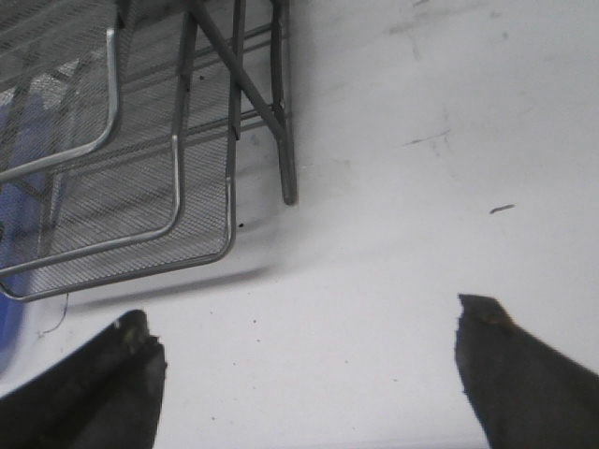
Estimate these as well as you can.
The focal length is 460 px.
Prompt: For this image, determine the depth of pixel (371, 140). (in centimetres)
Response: 37

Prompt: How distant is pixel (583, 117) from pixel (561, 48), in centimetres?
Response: 6

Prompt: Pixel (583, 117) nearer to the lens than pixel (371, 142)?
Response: Yes

